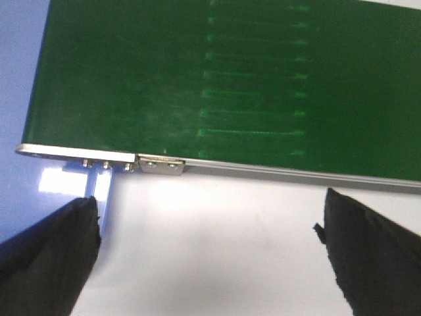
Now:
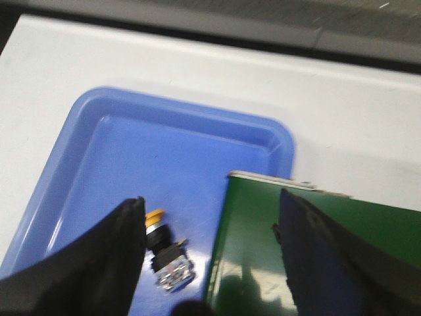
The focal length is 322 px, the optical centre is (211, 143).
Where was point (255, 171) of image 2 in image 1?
out of view
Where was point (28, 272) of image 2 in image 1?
on the gripper
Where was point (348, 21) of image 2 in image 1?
out of view
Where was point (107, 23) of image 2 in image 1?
out of view
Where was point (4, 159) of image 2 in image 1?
out of view
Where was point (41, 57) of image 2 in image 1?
out of view
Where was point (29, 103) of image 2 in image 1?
out of view
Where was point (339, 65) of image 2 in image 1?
out of view
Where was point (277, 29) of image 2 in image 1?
out of view
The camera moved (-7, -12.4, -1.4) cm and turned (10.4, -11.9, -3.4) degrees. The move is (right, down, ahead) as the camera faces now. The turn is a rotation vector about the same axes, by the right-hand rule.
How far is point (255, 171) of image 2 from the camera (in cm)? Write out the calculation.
In image 1: out of view, so can't triangulate
Estimated depth ≈ 36.6 cm
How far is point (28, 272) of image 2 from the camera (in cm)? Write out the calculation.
In image 1: it moves with the camera, so can't triangulate
Estimated depth ≈ 6.9 cm
